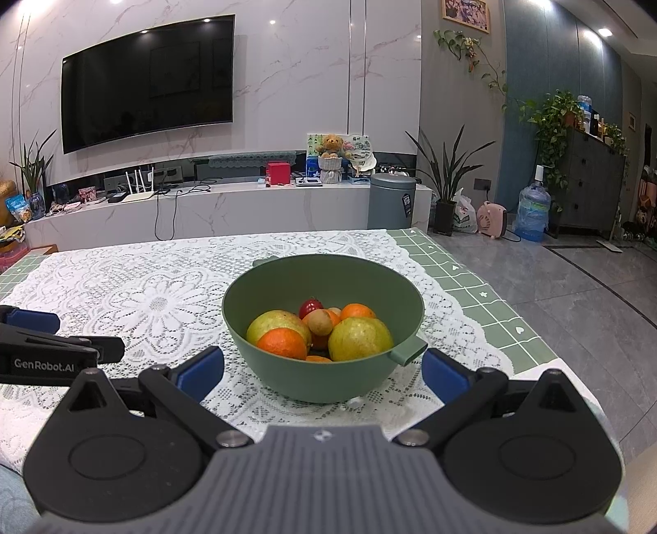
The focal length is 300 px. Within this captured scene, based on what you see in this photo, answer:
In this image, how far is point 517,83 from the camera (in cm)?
173.1

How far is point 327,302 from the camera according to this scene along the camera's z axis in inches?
15.78

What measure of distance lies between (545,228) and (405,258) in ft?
6.92

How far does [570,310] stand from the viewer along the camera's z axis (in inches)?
45.16

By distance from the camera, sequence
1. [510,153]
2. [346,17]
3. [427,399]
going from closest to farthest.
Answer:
[427,399]
[346,17]
[510,153]

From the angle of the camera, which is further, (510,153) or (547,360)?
(510,153)

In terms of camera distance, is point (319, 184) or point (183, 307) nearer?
point (183, 307)

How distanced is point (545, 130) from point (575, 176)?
1.569 feet

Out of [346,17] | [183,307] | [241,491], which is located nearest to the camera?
[241,491]

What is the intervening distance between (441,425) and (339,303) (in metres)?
0.34

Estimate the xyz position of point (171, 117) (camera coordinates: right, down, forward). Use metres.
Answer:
(-0.905, -0.947, 1.492)

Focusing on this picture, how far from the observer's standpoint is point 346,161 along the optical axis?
183.7 cm

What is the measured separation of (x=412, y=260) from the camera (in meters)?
0.58

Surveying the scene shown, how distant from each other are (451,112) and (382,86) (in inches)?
21.14

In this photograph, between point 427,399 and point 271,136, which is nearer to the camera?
point 427,399

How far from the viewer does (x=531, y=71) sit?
1682mm

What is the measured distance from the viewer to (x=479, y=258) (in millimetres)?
1658

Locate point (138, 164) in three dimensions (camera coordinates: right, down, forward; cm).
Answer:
(-120.0, -72.8, 164.6)

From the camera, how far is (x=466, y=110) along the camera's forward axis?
182.2 cm

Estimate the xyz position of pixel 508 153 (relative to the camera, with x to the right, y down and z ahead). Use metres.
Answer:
(1.477, -0.991, 2.005)

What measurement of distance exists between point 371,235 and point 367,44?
1.65 metres

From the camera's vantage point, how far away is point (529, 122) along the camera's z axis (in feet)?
6.15

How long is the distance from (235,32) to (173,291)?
1795mm
